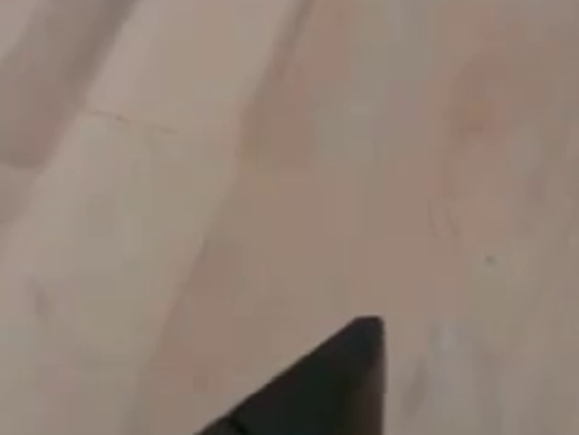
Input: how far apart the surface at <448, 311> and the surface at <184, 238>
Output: 2.6 inches.
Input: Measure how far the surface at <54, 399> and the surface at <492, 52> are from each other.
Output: 5.5 inches.
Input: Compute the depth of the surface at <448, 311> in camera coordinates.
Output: 7.2 inches.
